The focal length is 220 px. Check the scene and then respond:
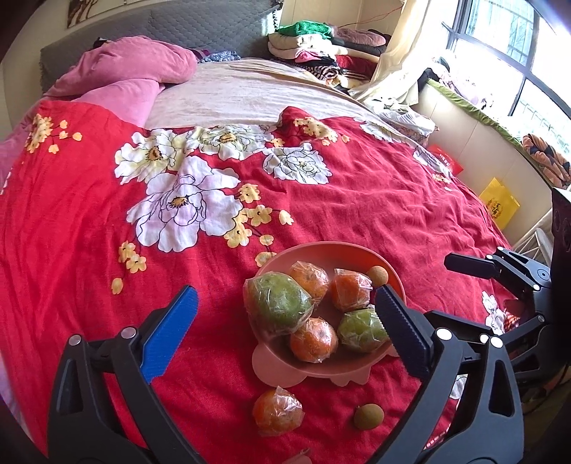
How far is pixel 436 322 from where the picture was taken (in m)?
0.111

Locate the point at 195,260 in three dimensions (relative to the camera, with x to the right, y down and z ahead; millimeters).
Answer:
(-89, 32, 206)

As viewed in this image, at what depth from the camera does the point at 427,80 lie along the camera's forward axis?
3.990ft

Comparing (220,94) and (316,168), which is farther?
(220,94)

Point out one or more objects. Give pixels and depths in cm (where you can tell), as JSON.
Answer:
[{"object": "yellow bag", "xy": [500, 203]}, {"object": "red bedspread", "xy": [357, 199], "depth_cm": 29.1}, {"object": "small tan fruit", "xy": [363, 417]}, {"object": "pink bowl", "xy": [314, 250], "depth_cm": 22.7}]

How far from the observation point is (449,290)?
208 millimetres

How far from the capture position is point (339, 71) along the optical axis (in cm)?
128.2

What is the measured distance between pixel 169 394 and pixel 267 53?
208.7 cm

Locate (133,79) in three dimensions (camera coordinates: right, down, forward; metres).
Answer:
(-0.450, -0.440, 0.420)

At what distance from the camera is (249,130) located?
419mm

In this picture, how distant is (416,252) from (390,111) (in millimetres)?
1360

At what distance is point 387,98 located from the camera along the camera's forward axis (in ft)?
4.398

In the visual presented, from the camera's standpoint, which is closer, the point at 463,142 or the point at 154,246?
the point at 154,246

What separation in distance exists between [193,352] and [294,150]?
310 millimetres

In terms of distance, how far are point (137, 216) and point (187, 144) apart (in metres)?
0.173

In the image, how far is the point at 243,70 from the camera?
90.1 centimetres

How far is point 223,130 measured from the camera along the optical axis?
39.5 centimetres

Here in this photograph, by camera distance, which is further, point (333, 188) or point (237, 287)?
point (333, 188)
